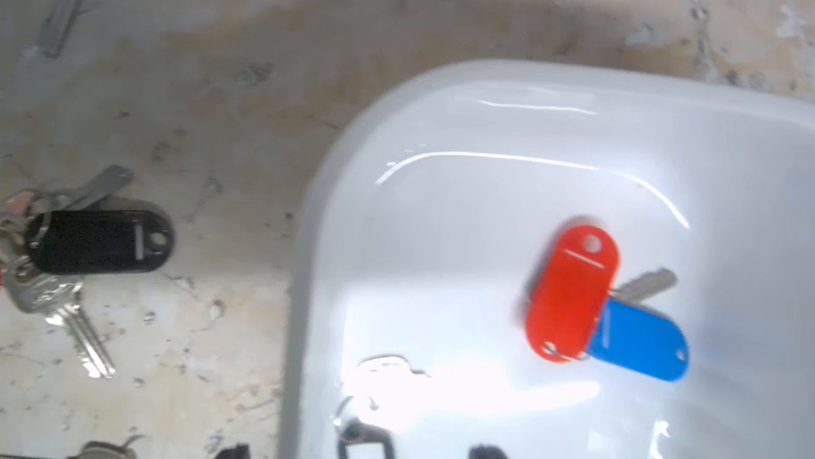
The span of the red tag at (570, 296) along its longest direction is 4.9cm.
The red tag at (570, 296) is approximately 2.4cm in width.
